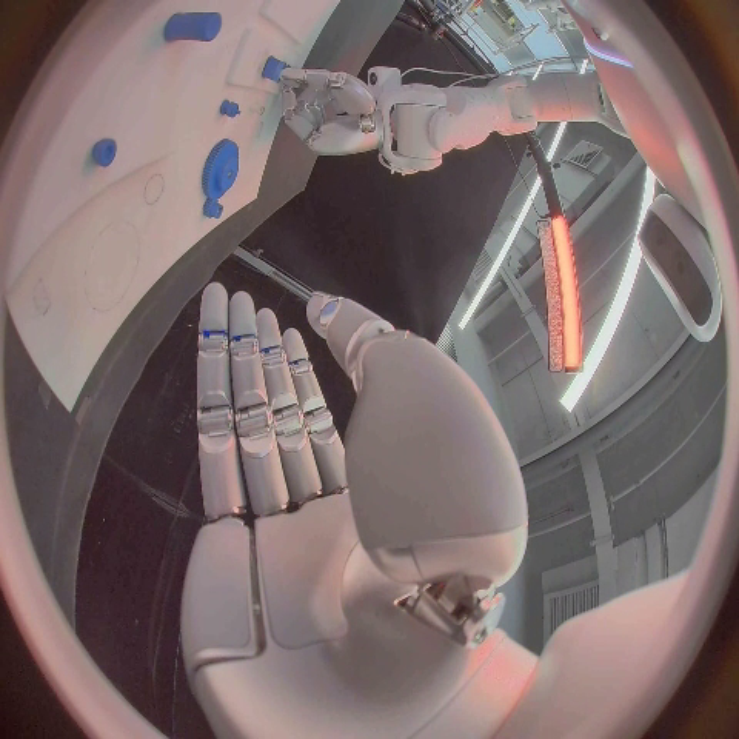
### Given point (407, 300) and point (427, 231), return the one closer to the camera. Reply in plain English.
Of point (407, 300) and point (427, 231), the lower depth value goes to point (427, 231).

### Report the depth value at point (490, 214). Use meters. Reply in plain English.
The distance between the lens and point (490, 214) is 1.087 metres.

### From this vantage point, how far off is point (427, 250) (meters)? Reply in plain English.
The depth of point (427, 250) is 1.152 metres.

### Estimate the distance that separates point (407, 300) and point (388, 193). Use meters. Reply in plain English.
Point (407, 300) and point (388, 193) sit about 0.550 metres from each other.

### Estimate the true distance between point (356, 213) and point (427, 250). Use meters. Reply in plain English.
In the real scene, point (356, 213) and point (427, 250) are separated by 0.466 metres, point to point.

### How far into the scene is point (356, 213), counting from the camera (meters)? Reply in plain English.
Measured from the camera, point (356, 213) is 0.980 metres away.

